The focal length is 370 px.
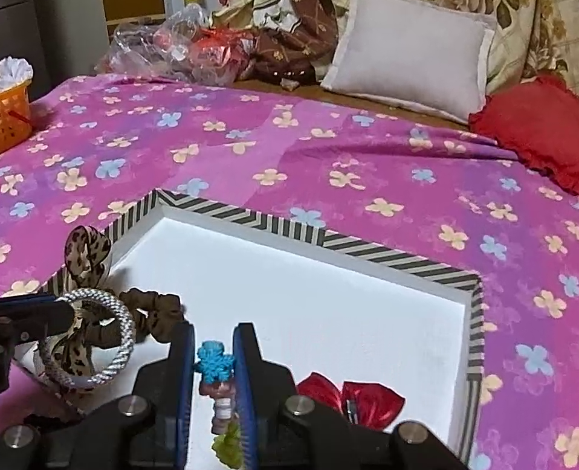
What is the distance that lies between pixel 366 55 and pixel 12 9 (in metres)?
1.311

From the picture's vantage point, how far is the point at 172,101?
0.703m

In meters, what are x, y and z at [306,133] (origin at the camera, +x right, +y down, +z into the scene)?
(0.030, -0.156, 0.558)

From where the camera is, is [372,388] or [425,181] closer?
[372,388]

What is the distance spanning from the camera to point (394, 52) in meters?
0.804

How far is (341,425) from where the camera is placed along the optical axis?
7.3 centimetres

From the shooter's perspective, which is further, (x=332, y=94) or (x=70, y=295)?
(x=332, y=94)

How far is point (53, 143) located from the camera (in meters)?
0.552

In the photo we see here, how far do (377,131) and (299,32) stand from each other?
0.484 meters

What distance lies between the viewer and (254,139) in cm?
54.1

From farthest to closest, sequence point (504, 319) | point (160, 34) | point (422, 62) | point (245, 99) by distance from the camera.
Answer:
point (160, 34) > point (422, 62) > point (245, 99) > point (504, 319)

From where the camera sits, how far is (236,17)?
0.958 m

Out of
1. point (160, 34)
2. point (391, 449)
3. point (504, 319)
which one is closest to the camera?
point (391, 449)

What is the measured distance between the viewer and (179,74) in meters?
0.880

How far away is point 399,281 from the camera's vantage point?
12.50 inches

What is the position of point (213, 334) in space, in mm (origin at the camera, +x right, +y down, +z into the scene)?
(-57, 77, 271)

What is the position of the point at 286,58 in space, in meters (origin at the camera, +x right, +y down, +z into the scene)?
(0.008, -0.436, 0.851)

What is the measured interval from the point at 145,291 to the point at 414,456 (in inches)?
10.98

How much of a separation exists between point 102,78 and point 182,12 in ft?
1.112

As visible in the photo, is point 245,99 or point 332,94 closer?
point 245,99

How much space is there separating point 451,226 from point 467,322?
5.93 inches

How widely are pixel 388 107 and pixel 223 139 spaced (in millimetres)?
460

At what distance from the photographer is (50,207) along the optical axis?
1.295ft
